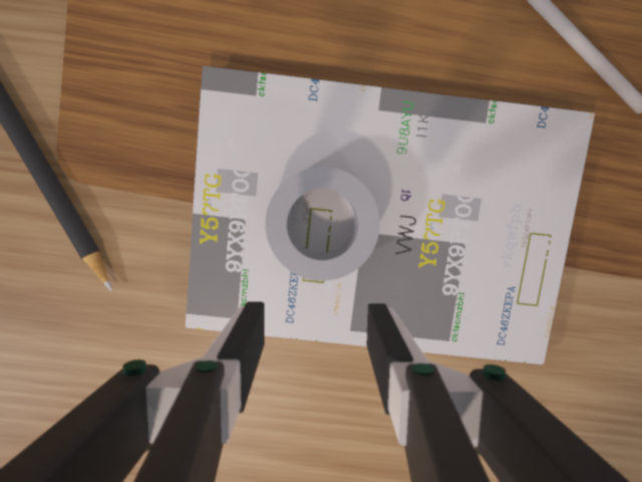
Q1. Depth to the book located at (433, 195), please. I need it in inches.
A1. 7.7

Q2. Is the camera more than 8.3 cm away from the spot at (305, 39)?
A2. yes

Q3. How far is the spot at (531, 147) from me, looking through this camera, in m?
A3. 0.193

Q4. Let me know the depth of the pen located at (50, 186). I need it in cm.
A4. 19.6

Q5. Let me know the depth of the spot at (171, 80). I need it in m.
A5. 0.196

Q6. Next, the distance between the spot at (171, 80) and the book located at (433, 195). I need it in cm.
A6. 14.0

